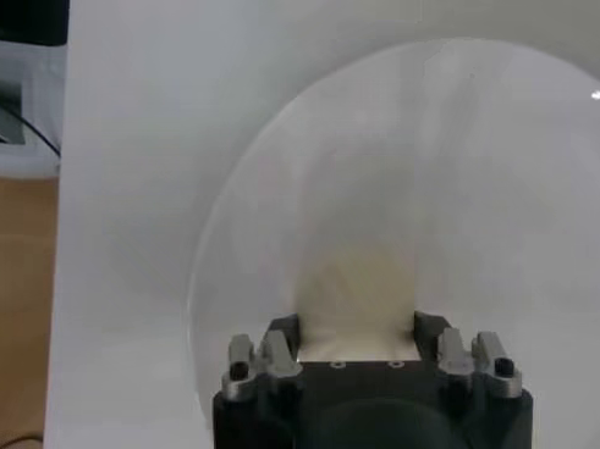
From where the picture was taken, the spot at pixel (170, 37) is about 23.5 centimetres away.
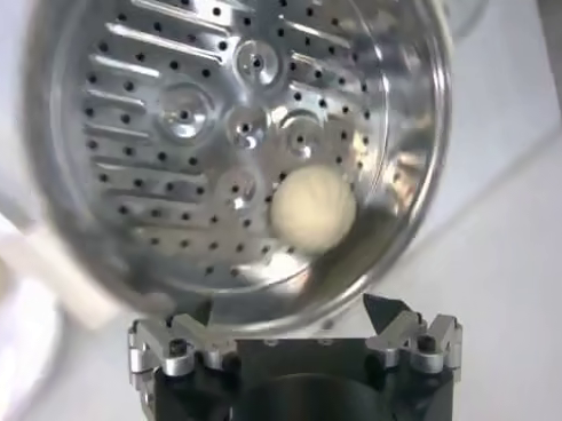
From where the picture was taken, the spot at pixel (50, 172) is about 22.1 centimetres away.
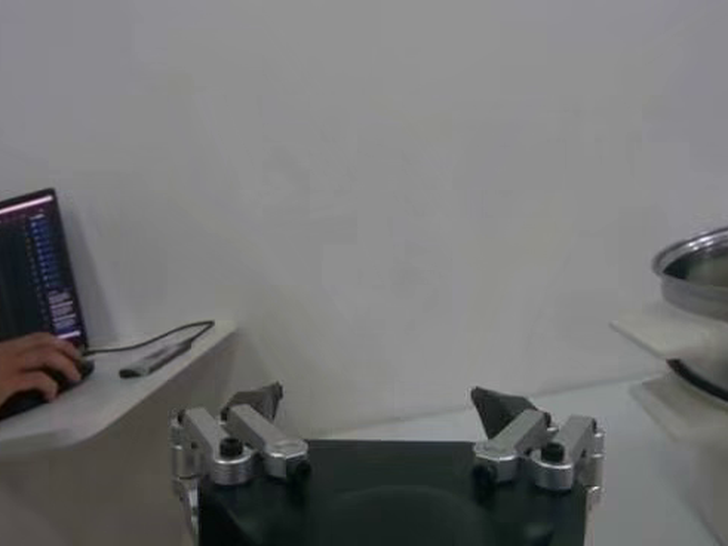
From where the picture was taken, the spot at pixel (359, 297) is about 70.6 centimetres away.
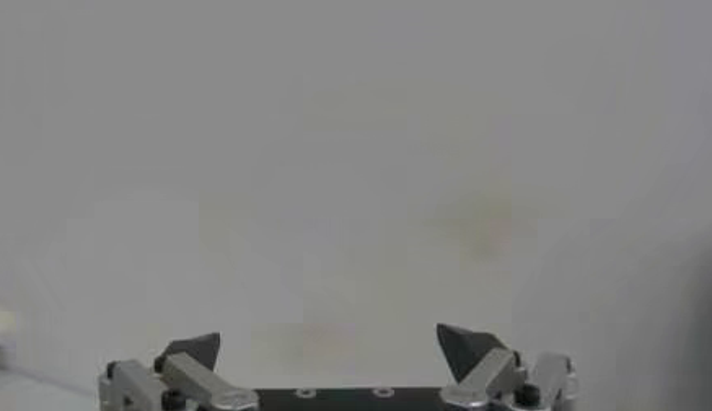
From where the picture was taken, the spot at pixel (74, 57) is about 62.3 centimetres away.
